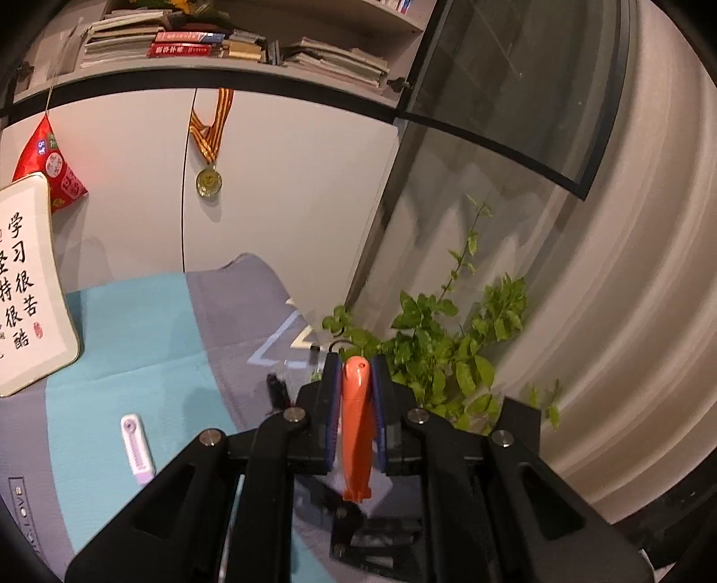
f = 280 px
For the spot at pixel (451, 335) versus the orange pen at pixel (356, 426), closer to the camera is the orange pen at pixel (356, 426).
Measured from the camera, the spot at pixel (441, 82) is 541 mm away.
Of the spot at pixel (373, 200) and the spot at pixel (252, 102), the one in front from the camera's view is the spot at pixel (252, 102).
